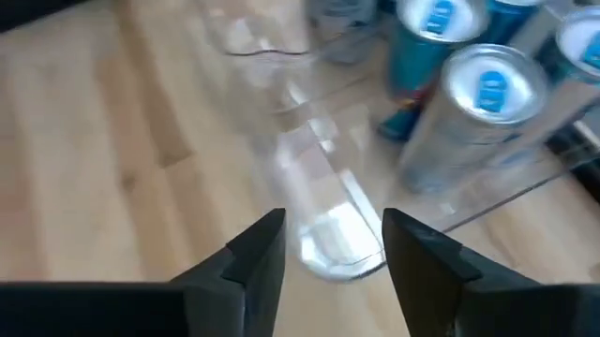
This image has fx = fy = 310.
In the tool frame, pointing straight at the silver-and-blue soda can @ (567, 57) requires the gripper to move up.
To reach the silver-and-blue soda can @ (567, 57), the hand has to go right.
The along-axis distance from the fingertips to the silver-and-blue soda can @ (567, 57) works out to 8.6cm.
